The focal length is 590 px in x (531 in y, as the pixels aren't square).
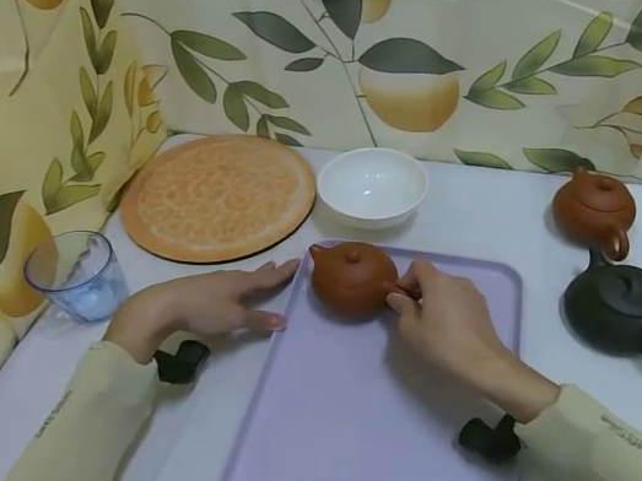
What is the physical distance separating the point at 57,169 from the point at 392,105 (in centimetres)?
33.0

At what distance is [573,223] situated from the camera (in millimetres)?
571

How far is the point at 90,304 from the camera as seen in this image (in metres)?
0.57

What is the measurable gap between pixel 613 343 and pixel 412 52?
13.82 inches

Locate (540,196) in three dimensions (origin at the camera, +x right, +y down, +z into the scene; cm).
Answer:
(24.2, -5.4, 62.9)

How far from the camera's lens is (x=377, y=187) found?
60.0 cm

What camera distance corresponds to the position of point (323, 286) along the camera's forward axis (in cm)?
53.6

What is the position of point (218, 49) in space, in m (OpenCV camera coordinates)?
(-0.107, -0.224, 0.621)

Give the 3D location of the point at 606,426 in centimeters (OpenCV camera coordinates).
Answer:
(17.8, 12.9, 36.1)

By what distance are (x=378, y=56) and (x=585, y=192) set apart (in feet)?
0.83

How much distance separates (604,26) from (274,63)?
0.33 meters

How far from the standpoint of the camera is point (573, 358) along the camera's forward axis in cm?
50.0

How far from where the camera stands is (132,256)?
0.62 meters

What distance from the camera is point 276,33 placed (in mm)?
587

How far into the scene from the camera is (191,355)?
1.639 ft

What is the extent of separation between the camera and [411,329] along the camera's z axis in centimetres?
45.6
